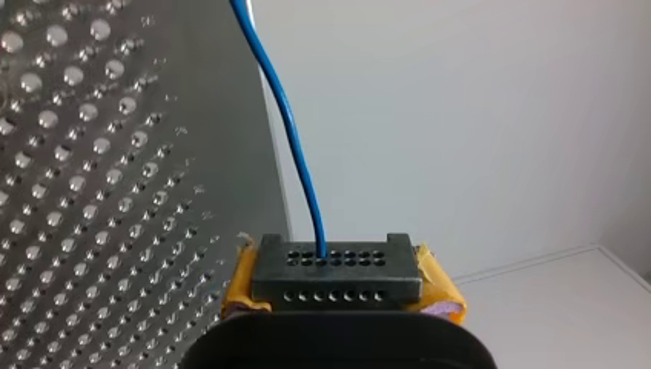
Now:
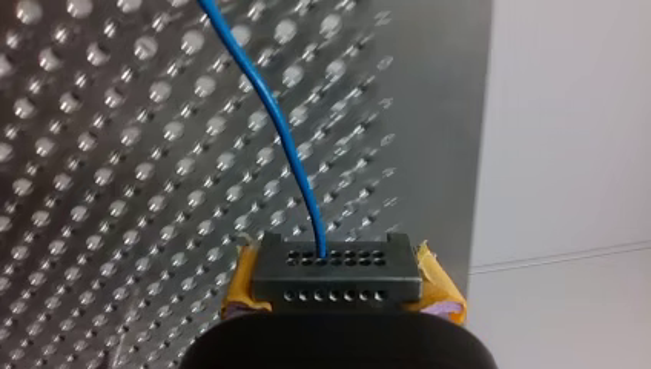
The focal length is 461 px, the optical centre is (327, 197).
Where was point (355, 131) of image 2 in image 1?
[200, 283]
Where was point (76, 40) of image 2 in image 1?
out of view
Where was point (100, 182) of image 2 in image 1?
[7, 339]
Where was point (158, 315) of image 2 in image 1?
out of view
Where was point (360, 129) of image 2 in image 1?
[203, 282]
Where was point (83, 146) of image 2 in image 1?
out of view
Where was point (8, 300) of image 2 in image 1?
out of view
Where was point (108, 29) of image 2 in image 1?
[3, 248]
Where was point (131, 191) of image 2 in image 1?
[32, 342]
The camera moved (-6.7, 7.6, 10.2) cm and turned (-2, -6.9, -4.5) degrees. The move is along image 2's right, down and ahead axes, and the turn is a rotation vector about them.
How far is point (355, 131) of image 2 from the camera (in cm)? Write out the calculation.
In image 1: (200, 283)
Lens distortion: small
Corrected for the turn = (200, 283) rotated by (2, 6.9, 4.5) degrees = (253, 257)
Disparity in y = 257 - 131 = 126 px
Pixels from centre = 257 - 197 = 60 px
Depth = (focal length × move down - pixels from centre × move ahead) / disparity = (461 × 7.6 - 60 × 10.2) / 126 = (3503.6 - 612) / 126 = 2891.6 / 126 = 22.9 cm
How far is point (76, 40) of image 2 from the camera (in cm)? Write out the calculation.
In image 1: out of view, so can't triangulate
Depth by eye ≈ 19.4 cm
